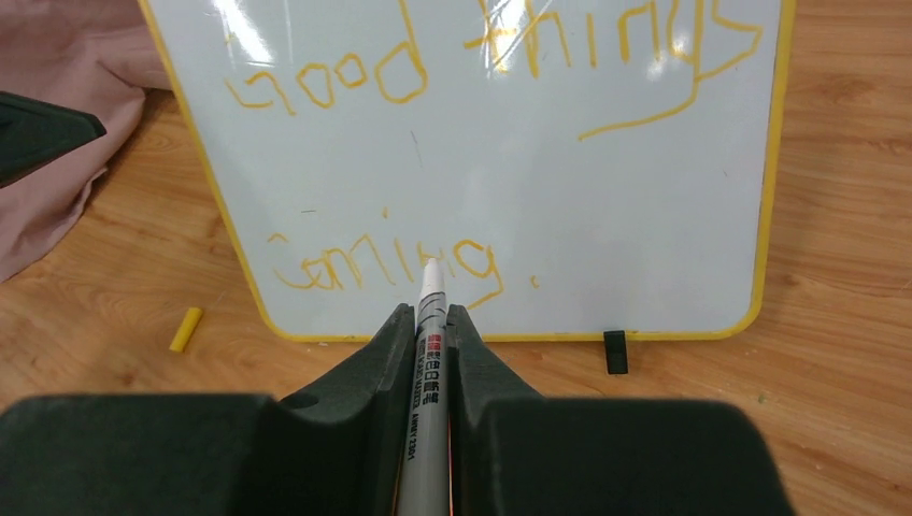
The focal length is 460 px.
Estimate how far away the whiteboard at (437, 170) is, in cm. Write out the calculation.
Real size: about 34.5 cm
Edge pixels: (208, 170), (773, 170)
Apparent size = 773 - 208 = 565 px
Depth = focal length * real size / apparent size = 460 * 34.5 / 565 = 28.1 cm
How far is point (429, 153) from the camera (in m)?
0.276
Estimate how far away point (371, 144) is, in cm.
28.2
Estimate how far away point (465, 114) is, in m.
0.261
